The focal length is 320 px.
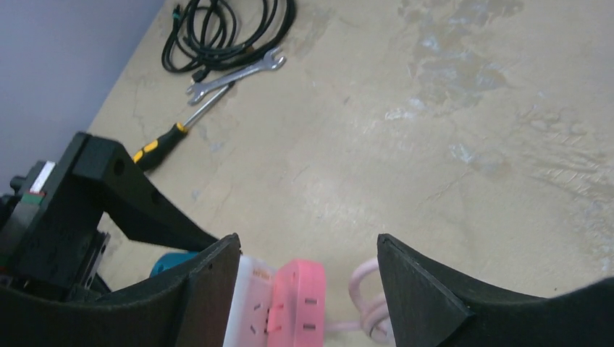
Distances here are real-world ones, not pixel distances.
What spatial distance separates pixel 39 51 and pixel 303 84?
46.9 centimetres

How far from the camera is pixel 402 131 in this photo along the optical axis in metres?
0.323

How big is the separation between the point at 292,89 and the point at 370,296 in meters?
0.261

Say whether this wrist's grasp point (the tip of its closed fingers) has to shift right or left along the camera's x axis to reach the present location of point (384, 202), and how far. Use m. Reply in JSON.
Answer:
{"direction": "right", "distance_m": 0.073}

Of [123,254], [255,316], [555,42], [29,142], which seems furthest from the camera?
[29,142]

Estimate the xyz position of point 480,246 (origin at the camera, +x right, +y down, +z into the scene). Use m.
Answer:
(0.142, 0.058, 0.264)

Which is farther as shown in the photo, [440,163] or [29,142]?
[29,142]

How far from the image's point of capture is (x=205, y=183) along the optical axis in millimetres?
420

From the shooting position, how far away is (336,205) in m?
0.331

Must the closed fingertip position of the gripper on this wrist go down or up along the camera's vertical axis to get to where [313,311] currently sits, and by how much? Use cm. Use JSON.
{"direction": "down", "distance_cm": 4.9}

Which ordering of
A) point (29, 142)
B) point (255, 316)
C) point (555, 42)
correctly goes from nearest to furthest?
1. point (255, 316)
2. point (555, 42)
3. point (29, 142)

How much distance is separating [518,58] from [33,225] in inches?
14.63

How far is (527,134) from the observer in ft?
0.894

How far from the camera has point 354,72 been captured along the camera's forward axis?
1.209 ft

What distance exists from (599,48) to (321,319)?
0.323 metres

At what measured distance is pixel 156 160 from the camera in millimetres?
458

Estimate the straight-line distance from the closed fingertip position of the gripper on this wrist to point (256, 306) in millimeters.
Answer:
77

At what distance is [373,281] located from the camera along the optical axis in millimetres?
293

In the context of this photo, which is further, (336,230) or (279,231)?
(279,231)

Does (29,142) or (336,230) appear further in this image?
(29,142)

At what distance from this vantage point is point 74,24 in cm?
53.6

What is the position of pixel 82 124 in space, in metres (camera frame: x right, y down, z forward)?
(-0.444, -0.102, 0.598)

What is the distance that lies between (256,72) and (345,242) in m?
0.268

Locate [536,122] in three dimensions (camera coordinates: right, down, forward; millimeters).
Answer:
(196, -48, 272)

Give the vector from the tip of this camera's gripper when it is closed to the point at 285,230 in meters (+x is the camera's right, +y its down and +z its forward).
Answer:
(-0.028, 0.032, 0.200)

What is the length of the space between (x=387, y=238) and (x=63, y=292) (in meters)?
0.150

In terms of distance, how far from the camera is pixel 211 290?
103 mm
